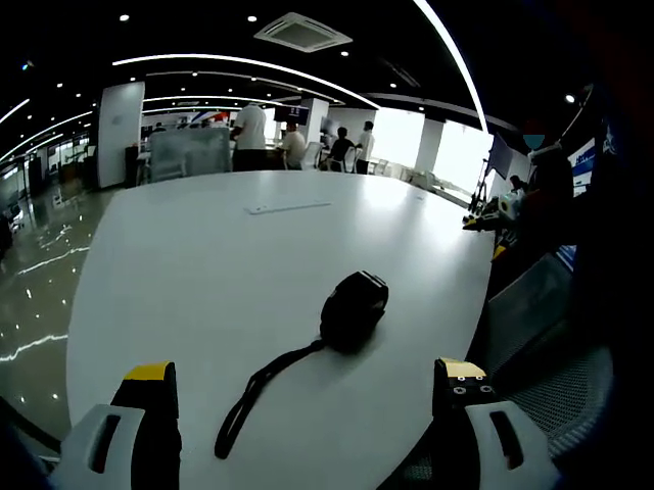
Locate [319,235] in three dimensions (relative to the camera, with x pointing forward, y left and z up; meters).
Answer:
(0.511, -0.008, 0.054)

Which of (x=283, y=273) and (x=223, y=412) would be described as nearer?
(x=223, y=412)

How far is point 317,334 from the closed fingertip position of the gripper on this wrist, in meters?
0.155

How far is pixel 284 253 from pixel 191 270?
0.179 metres

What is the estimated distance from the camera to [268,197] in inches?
27.72

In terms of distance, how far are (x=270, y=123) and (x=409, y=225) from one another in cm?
595.0

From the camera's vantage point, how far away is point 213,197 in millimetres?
642

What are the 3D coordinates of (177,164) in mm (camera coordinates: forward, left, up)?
(886, 723, 487)

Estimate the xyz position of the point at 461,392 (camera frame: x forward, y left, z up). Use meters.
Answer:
(0.062, -0.061, -0.056)

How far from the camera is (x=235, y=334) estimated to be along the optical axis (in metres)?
0.242

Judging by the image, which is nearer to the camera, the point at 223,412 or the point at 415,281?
the point at 223,412

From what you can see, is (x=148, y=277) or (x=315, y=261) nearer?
(x=148, y=277)

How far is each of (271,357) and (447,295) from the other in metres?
0.359

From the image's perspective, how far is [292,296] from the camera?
318mm

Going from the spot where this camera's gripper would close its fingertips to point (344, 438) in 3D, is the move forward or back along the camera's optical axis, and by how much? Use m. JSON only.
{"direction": "forward", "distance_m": 0.038}

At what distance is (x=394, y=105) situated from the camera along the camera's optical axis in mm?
4894

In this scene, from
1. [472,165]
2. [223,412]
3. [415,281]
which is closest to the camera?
[223,412]

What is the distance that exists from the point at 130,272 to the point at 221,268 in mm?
181

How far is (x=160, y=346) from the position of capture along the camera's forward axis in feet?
0.639

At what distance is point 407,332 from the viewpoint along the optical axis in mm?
287

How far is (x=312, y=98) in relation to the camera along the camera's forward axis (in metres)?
5.100

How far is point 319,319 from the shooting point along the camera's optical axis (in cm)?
28.9

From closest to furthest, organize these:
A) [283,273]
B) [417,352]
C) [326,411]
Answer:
[326,411]
[417,352]
[283,273]

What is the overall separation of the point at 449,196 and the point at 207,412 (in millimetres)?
4701

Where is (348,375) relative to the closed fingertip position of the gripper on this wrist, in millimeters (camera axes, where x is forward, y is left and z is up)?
(104, -34, -75)

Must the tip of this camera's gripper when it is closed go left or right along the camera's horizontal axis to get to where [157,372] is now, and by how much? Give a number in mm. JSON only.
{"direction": "left", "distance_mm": 80}

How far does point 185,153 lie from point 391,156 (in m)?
5.922
